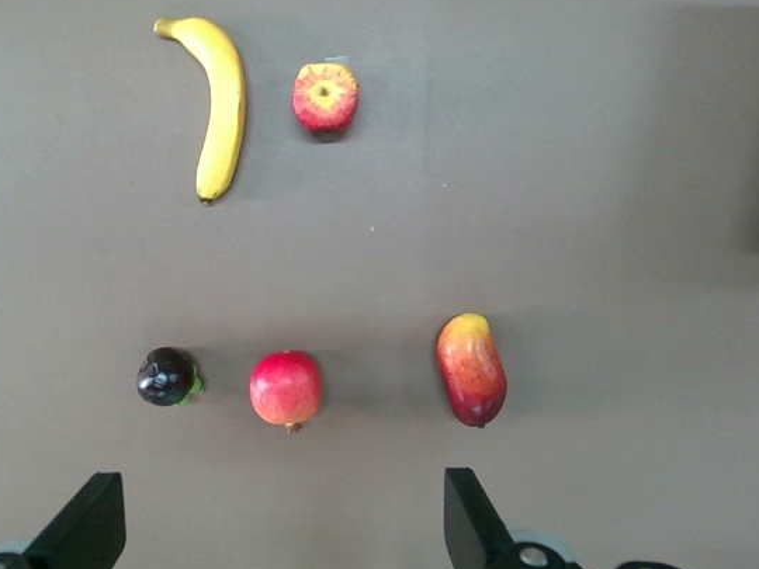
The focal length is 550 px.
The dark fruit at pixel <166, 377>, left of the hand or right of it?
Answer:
Left
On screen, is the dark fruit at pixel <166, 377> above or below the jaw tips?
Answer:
Above
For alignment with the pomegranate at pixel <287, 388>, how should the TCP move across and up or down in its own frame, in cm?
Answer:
Left by 2.6 centimeters, then down by 8.5 centimeters
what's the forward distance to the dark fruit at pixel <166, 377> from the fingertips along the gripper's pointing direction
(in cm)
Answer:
39.8 centimeters
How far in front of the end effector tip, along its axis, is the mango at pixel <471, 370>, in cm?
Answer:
38.8 centimeters
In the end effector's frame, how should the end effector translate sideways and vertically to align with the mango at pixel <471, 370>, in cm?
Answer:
Right by 16.2 centimeters, then down by 6.7 centimeters
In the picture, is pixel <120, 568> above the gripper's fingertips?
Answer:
No
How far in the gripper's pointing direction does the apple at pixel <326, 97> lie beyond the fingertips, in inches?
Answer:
14.5 inches
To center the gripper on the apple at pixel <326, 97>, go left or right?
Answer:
Right
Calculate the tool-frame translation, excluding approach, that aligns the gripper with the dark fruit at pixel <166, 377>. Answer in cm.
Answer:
Left by 15.3 centimeters, then down by 7.7 centimeters
